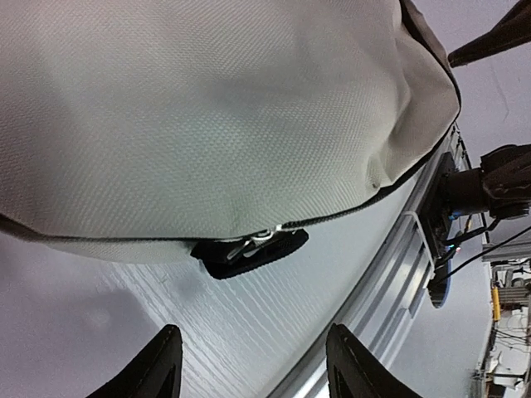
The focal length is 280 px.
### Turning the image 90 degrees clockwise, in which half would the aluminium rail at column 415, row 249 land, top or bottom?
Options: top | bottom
bottom

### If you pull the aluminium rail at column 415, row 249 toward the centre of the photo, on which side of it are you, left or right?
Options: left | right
left

